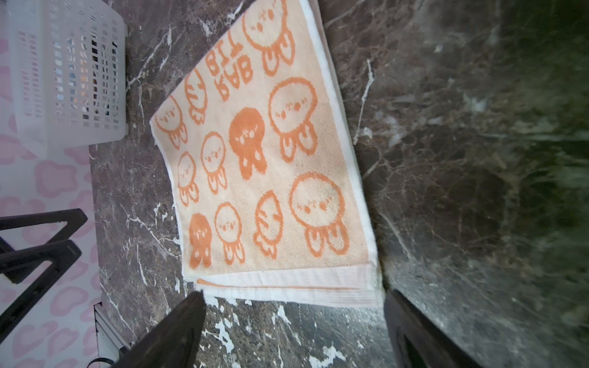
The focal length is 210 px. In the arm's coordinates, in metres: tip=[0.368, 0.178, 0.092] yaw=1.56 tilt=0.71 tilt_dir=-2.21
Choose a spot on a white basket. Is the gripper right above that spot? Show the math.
White basket: at (66, 35)
Spot straight below the gripper: (347, 249)
Offset right in the image ≈ -0.369 m
Offset up in the image ≈ 0.227 m
Image right, in the arm's axes = (cos(yaw), sin(yaw)) = (cos(1.56), sin(1.56)) = (0.011, 1.000)
Image up, in the arm's axes = (-sin(yaw), cos(yaw)) = (-1.000, 0.011)
Move = offset right × image right + offset up × image up = -0.369 × (0.011, 1.000) + 0.227 × (-1.000, 0.011) = (-0.231, -0.367) m
Goal = tip + move = (0.368, 0.178) + (-0.231, -0.367) = (0.137, -0.189) m
Length of the move = √((-0.231)² + (-0.367)²) = 0.434 m
Lined up (within 0.02 m)? 0.434 ≥ 0.02, so no
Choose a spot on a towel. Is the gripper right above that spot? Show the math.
Towel: at (250, 132)
Spot straight below the gripper: (347, 249)
Offset right in the image ≈ -0.099 m
Offset up in the image ≈ 0.090 m
Image right, in the arm's axes = (cos(yaw), sin(yaw)) = (cos(1.56), sin(1.56)) = (0.011, 1.000)
Image up, in the arm's axes = (-sin(yaw), cos(yaw)) = (-1.000, 0.011)
Move = offset right × image right + offset up × image up = -0.099 × (0.011, 1.000) + 0.090 × (-1.000, 0.011) = (-0.091, -0.098) m
Goal = tip + move = (0.368, 0.178) + (-0.091, -0.098) = (0.277, 0.080) m
Length of the move = √((-0.091)² + (-0.098)²) = 0.134 m
Lined up (within 0.02 m)? 0.134 ≥ 0.02, so no
